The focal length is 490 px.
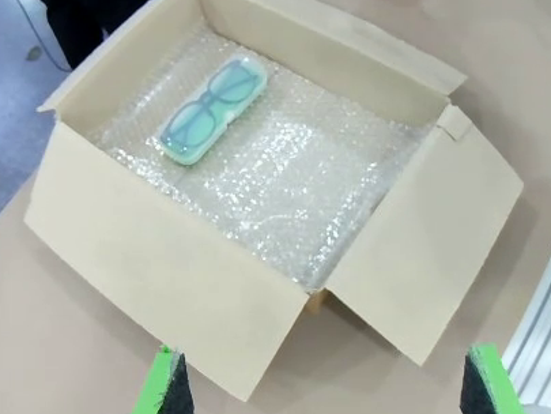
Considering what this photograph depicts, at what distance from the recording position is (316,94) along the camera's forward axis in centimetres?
61.2

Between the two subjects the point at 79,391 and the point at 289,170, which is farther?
the point at 289,170

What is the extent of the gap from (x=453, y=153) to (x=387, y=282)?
0.503 ft

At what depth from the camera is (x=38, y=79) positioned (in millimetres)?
1895

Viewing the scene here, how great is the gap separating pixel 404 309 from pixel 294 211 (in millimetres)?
172

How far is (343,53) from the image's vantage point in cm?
54.7

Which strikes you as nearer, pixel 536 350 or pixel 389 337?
pixel 389 337

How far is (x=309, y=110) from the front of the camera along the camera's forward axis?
1.973 feet

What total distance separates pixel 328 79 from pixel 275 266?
244 millimetres

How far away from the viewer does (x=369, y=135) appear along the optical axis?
0.583 m

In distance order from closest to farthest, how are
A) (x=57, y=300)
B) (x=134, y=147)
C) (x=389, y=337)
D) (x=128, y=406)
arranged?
1. (x=389, y=337)
2. (x=128, y=406)
3. (x=57, y=300)
4. (x=134, y=147)

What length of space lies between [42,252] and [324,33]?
0.421m

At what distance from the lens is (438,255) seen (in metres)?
0.454

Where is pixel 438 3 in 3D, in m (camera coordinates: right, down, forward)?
(0.246, -0.314, 0.685)

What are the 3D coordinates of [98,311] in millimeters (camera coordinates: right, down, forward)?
(-199, 114, 520)

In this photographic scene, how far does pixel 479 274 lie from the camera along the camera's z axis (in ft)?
1.690

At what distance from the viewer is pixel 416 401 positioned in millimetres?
464

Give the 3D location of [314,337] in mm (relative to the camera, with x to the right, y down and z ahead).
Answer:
(40, 135, 499)

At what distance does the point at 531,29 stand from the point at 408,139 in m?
0.321

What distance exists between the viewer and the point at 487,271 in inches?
20.27

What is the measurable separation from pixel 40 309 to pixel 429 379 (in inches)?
17.37

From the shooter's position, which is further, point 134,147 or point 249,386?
point 134,147

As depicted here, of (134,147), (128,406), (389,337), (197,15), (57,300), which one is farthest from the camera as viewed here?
(197,15)
